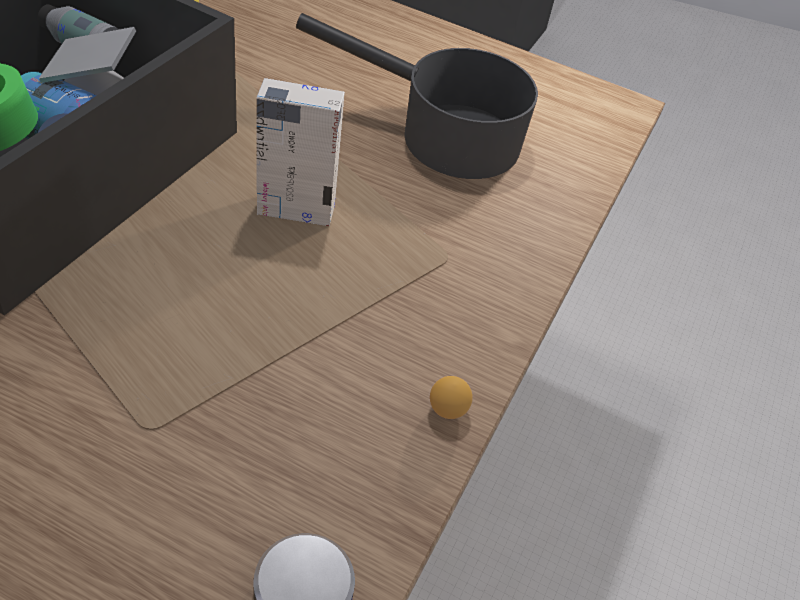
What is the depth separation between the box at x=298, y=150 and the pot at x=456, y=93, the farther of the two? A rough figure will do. ~27 cm
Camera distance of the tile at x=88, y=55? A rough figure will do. ~101 cm
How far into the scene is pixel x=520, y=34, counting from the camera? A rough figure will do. ~266 cm
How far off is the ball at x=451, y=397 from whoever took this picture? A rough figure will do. ~86 cm
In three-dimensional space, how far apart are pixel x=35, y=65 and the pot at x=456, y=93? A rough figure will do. ~58 cm
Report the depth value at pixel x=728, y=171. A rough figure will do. ~256 cm
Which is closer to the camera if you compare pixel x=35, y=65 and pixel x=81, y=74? pixel x=81, y=74
